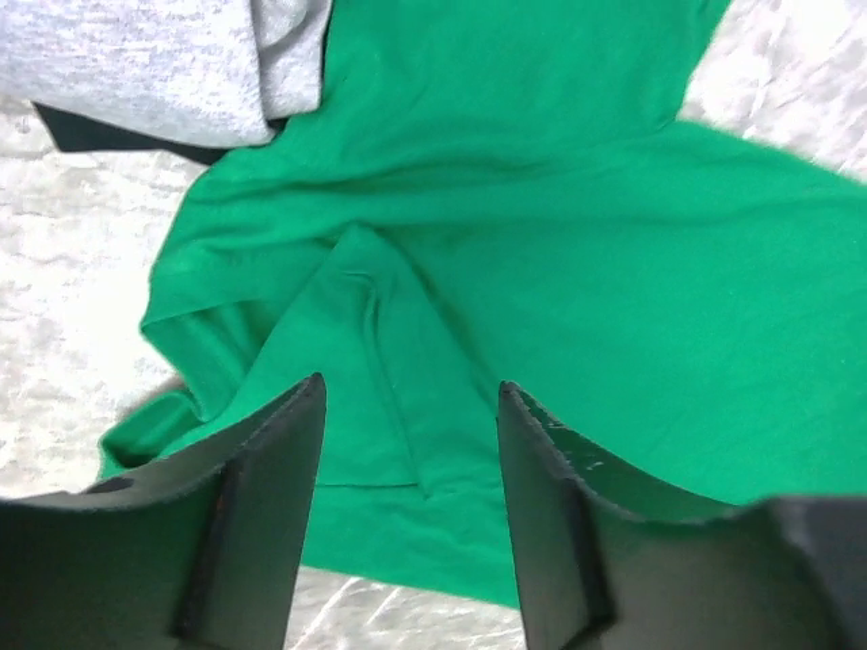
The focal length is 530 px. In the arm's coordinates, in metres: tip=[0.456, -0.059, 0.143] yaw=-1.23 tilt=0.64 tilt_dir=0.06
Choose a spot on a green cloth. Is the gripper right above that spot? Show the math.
Green cloth: pixel (495, 209)
Going straight down, the gripper lands at: (374, 302)
Error right in the image ≈ 0.058 m
Error up in the image ≈ 0.045 m
Image right, in the arm's axes = (cos(yaw), sin(yaw)) = (cos(-1.23), sin(-1.23)) = (0.334, -0.942)
Image up, in the arm's axes = (-sin(yaw), cos(yaw)) = (0.942, 0.334)
Move = error right * image right + error up * image up = 0.058 * (0.334, -0.942) + 0.045 * (0.942, 0.334) = (0.062, -0.040) m
Target = tip + move = (0.456, -0.059) + (0.062, -0.040) = (0.518, -0.099) m
Length of the move = sqrt(0.062^2 + (-0.040)^2) = 0.074 m
Lined up (within 0.02 m)? 0.074 >= 0.02, so no
